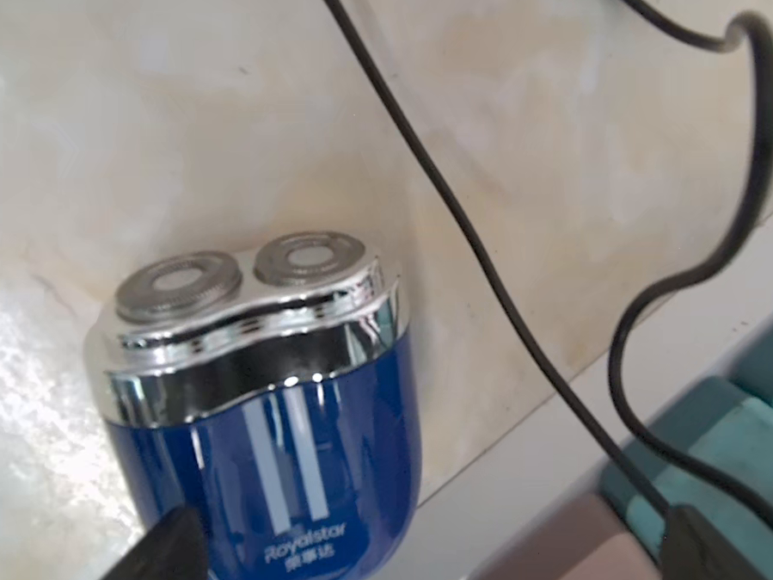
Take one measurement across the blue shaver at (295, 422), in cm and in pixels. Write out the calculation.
Real size: about 5.2 cm
Edge pixels: (118, 456), (415, 400)
Size in the image = sqrt((415 - 118)^2 + (456 - 400)^2) = 302 px
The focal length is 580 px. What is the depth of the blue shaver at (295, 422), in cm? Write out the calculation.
Depth = focal length * real size / size in the image = 580 * 5.2 / 302 = 10.0 cm
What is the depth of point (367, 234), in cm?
12.9
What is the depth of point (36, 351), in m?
0.113
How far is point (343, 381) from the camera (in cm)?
10.0
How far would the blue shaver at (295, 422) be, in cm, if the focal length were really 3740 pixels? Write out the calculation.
Depth = focal length * real size / size in the image = 3740 * 5.2 / 302 = 64.4 cm
